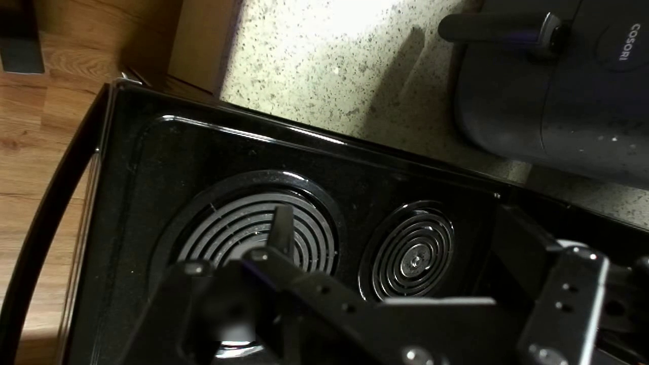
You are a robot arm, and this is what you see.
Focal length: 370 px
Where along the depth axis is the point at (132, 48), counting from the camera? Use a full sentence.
The depth of the point at (132, 48) is 41.5 inches.
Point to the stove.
(375, 173)
